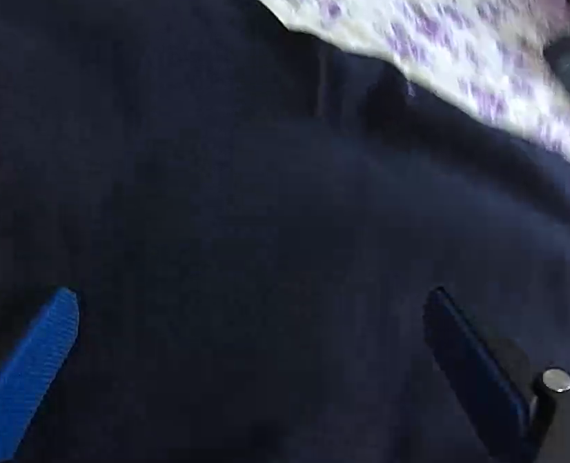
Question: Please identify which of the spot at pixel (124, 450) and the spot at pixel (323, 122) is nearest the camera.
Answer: The spot at pixel (124, 450).

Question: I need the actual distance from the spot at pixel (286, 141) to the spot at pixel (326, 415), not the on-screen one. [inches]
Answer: 3.6 in.

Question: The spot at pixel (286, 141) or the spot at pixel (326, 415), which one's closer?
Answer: The spot at pixel (326, 415).

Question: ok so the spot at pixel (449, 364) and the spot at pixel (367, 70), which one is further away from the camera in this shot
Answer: The spot at pixel (367, 70).

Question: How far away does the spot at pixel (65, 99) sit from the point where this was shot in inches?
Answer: 4.6 in.

